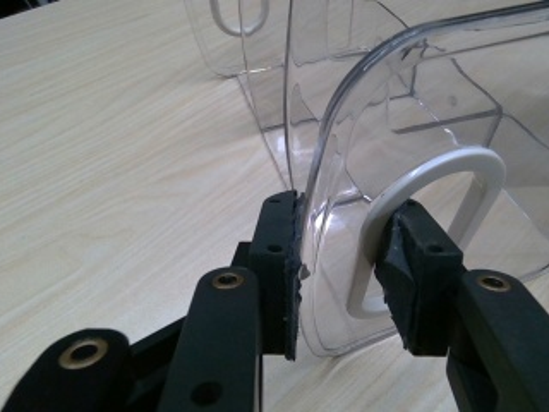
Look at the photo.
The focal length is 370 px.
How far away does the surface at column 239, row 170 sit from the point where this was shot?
about 9.7 in
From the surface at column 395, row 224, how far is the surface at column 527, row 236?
about 5.9 in
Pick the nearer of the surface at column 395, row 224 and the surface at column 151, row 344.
the surface at column 151, row 344
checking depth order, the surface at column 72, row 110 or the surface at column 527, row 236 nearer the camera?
the surface at column 527, row 236
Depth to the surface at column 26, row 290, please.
about 8.2 in
